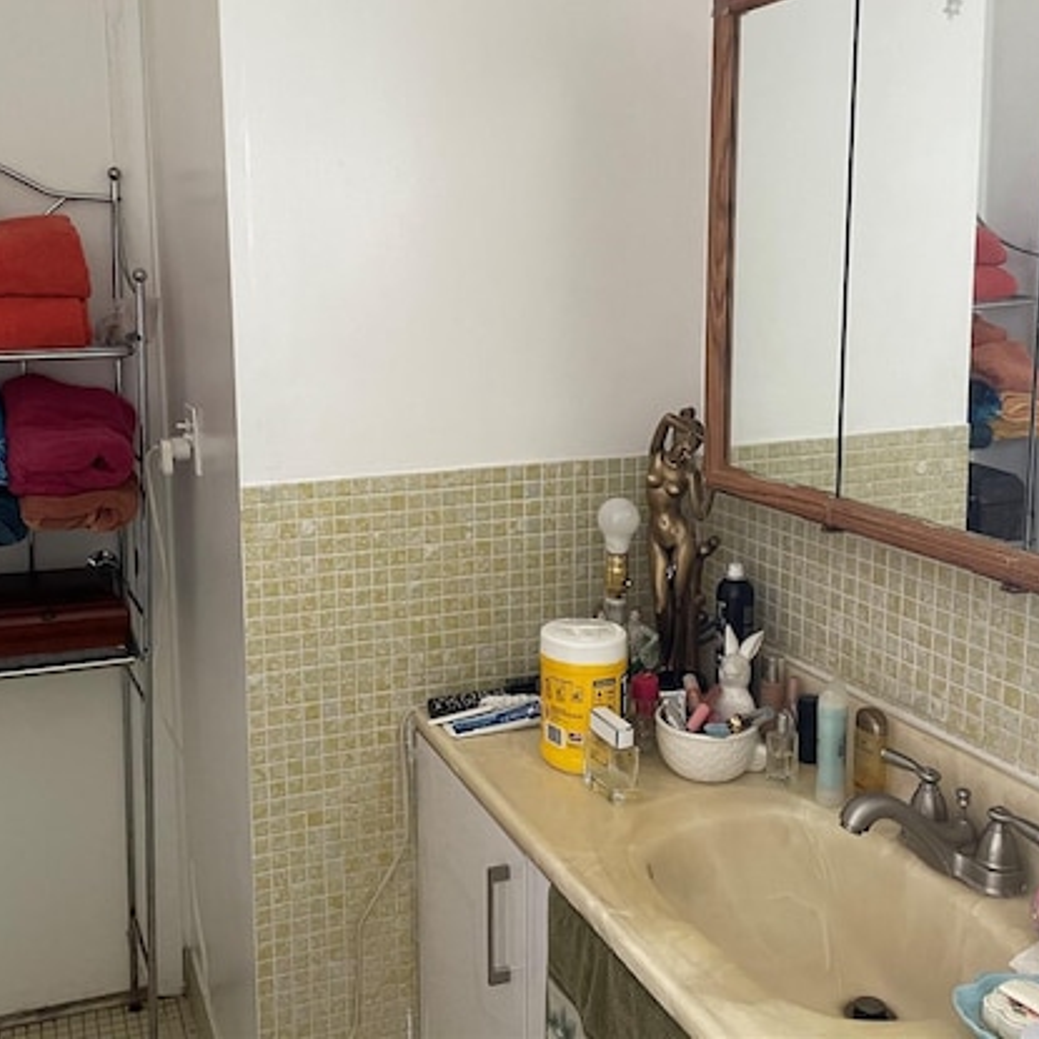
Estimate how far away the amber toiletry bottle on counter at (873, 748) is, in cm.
139.3
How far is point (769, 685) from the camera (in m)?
1.57
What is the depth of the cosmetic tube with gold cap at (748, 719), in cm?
148.0
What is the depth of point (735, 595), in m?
1.59
